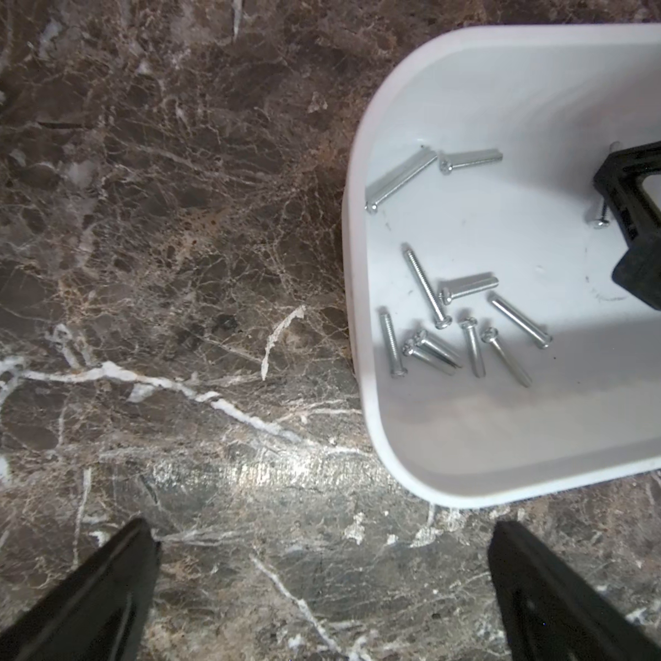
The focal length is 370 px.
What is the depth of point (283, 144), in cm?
16.9
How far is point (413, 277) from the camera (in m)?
0.188
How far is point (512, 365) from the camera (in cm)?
20.4
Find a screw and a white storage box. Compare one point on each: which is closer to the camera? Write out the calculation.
Screw: pixel (444, 320), depth ≈ 19.2 cm
White storage box: pixel (650, 393), depth ≈ 21.8 cm
Comparison: 19.2 < 21.8
Answer: screw
